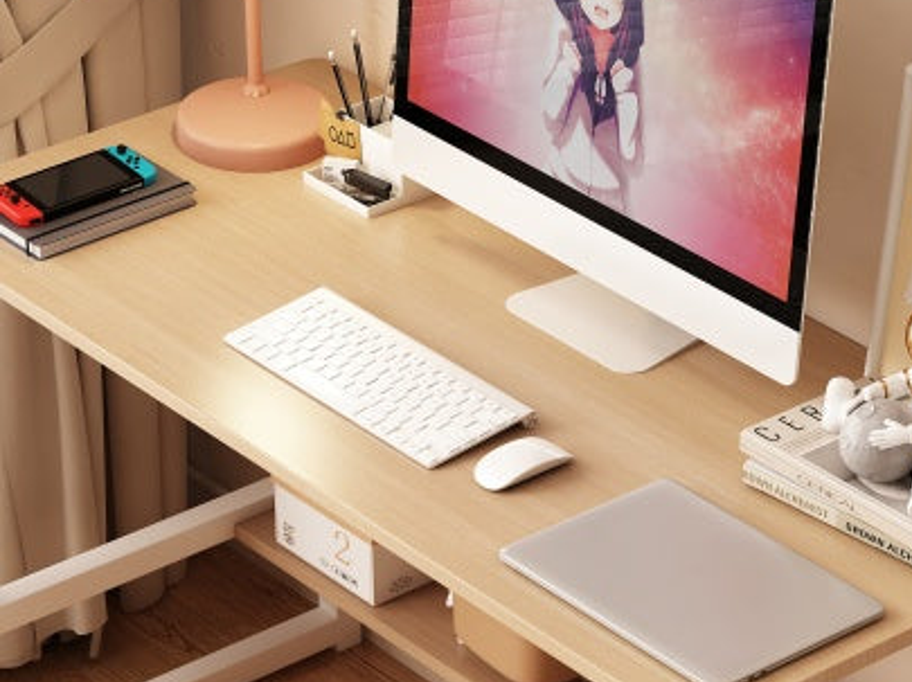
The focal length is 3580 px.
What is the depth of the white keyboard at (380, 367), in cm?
346.2
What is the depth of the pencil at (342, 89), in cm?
404.6
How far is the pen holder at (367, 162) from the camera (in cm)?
396.1
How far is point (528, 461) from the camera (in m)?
3.270
